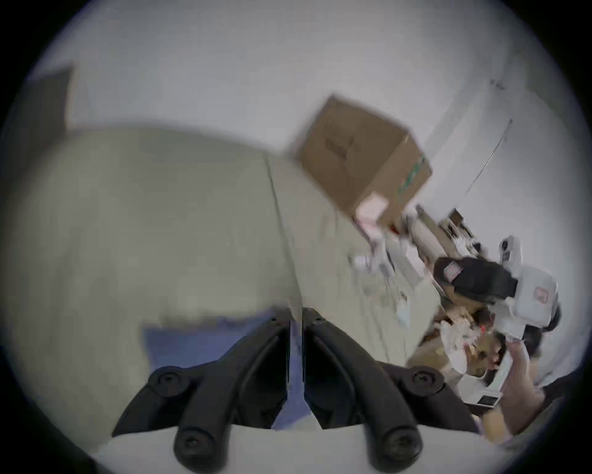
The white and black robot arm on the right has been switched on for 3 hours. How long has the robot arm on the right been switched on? 3 hours
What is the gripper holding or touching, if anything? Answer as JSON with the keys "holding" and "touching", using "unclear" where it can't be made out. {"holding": "unclear", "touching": "possibly the blue cloth"}
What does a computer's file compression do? It makes files take up less storage space by encoding their data more efficiently.
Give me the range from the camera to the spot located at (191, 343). Approximately 19.2 cm.
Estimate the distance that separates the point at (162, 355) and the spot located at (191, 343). Approximately 5.0 cm.
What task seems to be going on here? Handling a blue cloth, perhaps folding it
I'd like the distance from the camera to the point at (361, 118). Approximately 72.6 cm.
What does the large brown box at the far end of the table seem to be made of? It seems to be made of cardboard.
